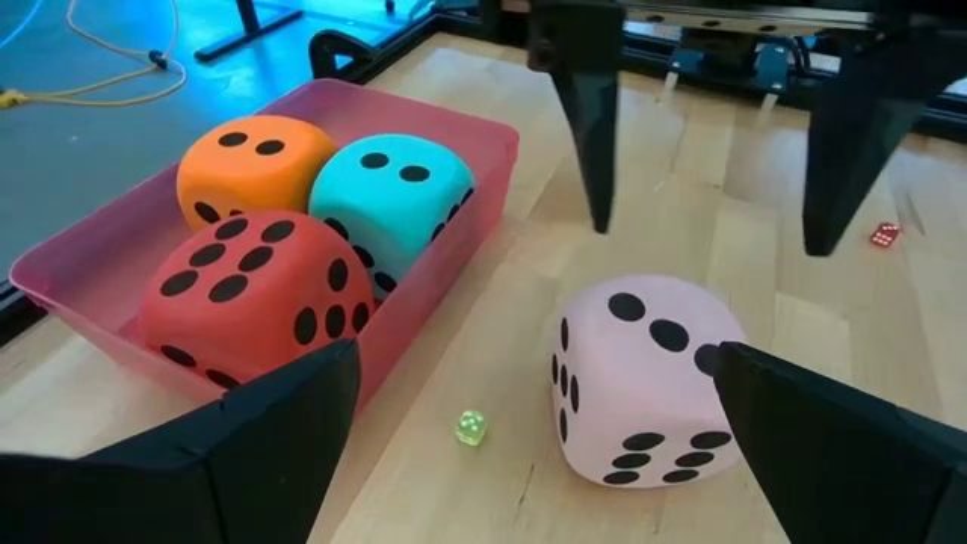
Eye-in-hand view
<question>If the red soft die near <250, 295> slid sideways at a constant speed, which way, right or left, would get it out of the photo later?</question>
<answer>right</answer>
<question>Which direction in the picture, left or right, would the red soft die near <250, 295> travel if it were pushed directly away from the gripper?</question>
<answer>left</answer>
